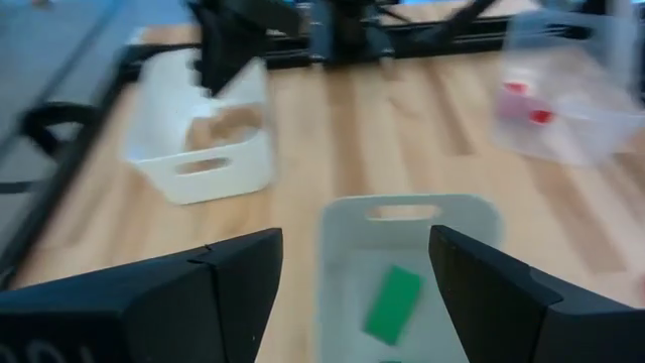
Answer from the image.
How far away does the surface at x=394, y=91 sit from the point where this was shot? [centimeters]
The depth is 47.1cm.
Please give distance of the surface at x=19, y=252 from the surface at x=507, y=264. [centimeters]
Close to 43.9cm.
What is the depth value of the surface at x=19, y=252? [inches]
13.0in, roughly.
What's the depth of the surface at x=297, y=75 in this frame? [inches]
The depth is 20.1in.
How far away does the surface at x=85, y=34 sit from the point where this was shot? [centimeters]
244.4cm.
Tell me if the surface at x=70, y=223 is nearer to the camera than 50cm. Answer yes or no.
yes
